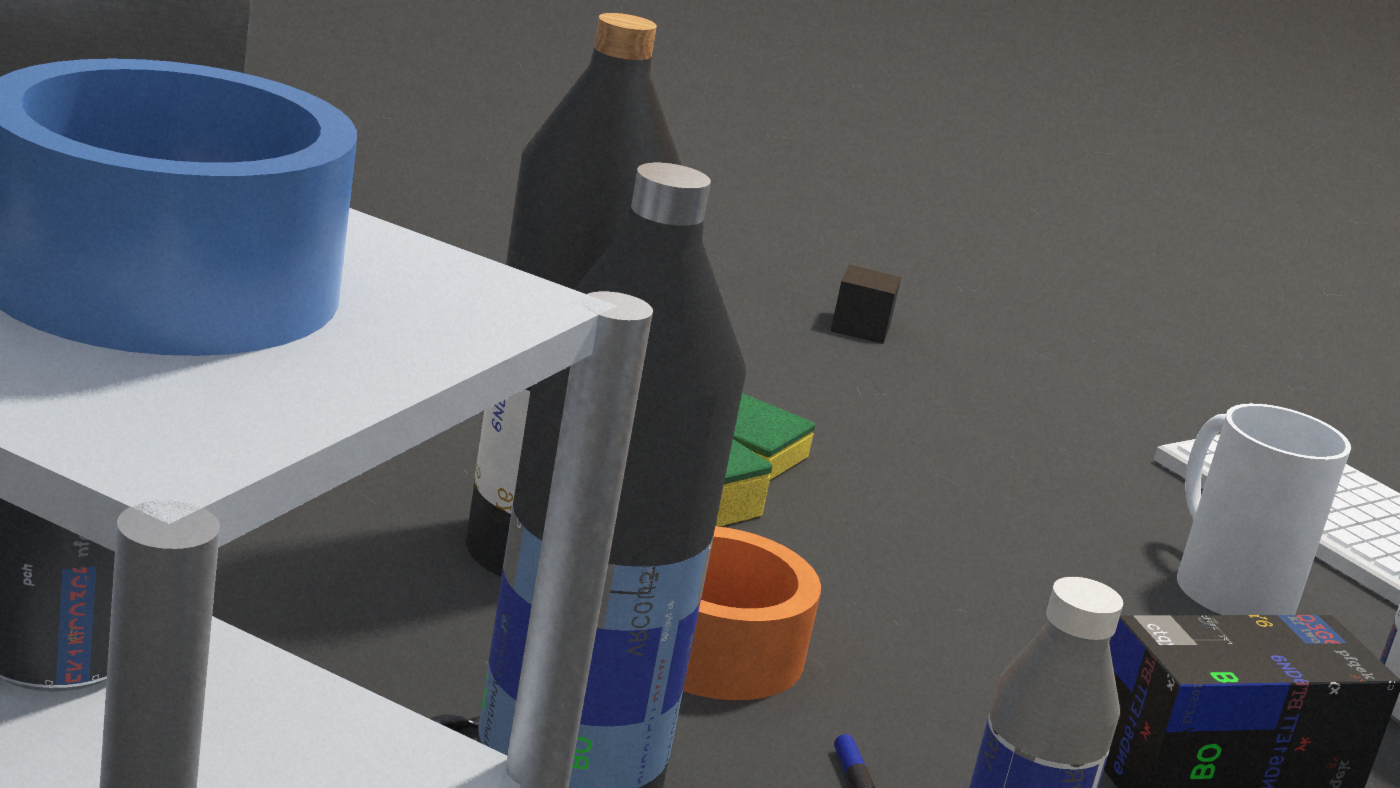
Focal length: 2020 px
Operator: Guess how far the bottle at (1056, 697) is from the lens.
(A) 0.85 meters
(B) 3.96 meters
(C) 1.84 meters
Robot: A
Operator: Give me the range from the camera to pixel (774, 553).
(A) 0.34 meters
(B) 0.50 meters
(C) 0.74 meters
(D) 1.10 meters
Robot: D
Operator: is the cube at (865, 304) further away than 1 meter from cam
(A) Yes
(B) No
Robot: A
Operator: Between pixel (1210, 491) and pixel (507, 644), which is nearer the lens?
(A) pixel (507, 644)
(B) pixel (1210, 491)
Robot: A
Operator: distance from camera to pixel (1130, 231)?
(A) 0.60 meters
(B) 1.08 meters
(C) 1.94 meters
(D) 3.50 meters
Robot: C
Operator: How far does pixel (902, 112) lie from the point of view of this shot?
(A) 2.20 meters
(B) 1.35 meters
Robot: A
